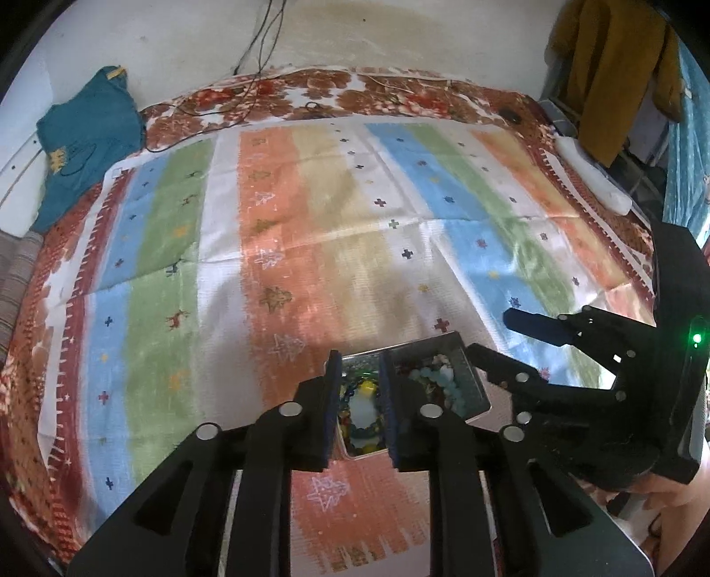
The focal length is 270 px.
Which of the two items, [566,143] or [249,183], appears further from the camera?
[566,143]

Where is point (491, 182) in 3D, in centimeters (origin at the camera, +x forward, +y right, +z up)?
(54.2, 30.3, 25.5)

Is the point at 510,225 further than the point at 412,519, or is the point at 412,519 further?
the point at 510,225

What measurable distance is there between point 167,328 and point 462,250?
44.1cm

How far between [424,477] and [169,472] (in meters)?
0.260

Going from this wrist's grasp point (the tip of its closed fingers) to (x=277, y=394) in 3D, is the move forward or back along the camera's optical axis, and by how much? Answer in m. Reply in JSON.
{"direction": "forward", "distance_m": 0.133}

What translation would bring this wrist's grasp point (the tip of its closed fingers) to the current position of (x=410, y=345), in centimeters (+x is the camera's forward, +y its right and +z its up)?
(12.4, 4.9, -1.5)

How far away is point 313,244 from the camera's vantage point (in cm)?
38.1

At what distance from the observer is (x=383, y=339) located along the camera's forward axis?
31.9cm

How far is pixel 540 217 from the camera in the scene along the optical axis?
1.657 feet

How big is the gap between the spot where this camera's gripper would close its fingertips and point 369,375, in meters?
0.165

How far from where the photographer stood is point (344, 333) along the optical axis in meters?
0.318

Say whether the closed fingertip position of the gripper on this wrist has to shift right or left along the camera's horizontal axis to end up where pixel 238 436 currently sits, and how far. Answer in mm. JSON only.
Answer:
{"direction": "left", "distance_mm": 36}

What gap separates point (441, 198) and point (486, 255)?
5.59 inches

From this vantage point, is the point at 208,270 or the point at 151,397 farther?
the point at 208,270

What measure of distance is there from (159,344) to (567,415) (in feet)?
1.301

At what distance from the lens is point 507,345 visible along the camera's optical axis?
12.69 inches

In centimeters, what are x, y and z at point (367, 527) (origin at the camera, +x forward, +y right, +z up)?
(19.2, 0.7, -22.7)

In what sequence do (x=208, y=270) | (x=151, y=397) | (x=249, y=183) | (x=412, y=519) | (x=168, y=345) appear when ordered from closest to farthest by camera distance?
(x=412, y=519) < (x=151, y=397) < (x=168, y=345) < (x=208, y=270) < (x=249, y=183)

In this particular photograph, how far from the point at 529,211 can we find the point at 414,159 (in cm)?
28.6

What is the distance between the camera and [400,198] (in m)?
0.451

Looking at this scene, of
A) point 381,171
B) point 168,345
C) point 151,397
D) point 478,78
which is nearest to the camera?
point 151,397

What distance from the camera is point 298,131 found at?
557 millimetres

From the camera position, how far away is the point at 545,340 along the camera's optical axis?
0.163 meters

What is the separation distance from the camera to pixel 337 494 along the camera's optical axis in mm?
214

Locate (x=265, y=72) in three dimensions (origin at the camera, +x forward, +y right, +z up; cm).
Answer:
(65.7, -31.9, 74.7)

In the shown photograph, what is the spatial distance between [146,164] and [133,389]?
0.555 meters
